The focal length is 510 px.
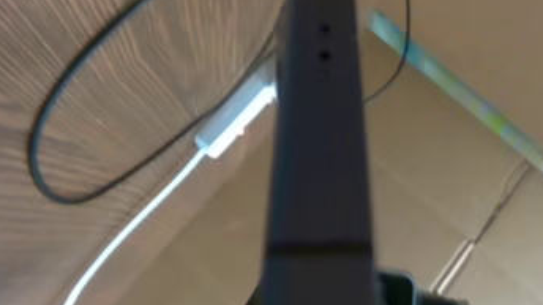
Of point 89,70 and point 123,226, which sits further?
point 123,226

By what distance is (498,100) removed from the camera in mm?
964

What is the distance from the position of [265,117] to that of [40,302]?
423 millimetres

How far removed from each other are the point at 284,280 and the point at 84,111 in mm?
313

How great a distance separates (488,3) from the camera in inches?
30.07

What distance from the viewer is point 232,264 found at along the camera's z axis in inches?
37.95

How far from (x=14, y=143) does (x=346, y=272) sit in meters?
0.29

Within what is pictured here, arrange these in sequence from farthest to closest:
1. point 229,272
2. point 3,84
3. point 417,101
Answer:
point 417,101
point 229,272
point 3,84

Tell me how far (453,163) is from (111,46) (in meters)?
0.83

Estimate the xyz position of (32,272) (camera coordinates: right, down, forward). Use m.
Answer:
(-0.210, 0.105, 0.487)

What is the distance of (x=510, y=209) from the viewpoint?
98.6 cm

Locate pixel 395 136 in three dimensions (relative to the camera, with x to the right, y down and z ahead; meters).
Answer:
(0.250, -0.032, 1.013)

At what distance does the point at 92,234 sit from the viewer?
551 millimetres

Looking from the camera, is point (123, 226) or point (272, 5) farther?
point (123, 226)

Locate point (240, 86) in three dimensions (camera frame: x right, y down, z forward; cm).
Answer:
(-3.4, -7.8, 60.1)

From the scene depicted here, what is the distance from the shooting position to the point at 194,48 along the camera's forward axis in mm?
413

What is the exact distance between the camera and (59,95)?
307 millimetres

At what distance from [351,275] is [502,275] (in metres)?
1.02

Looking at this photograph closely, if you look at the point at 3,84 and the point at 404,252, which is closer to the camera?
the point at 3,84

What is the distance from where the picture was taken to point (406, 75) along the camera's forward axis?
104.0 cm

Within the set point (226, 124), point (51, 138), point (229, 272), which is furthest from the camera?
point (229, 272)

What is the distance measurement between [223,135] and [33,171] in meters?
0.28

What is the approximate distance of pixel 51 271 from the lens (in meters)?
0.53
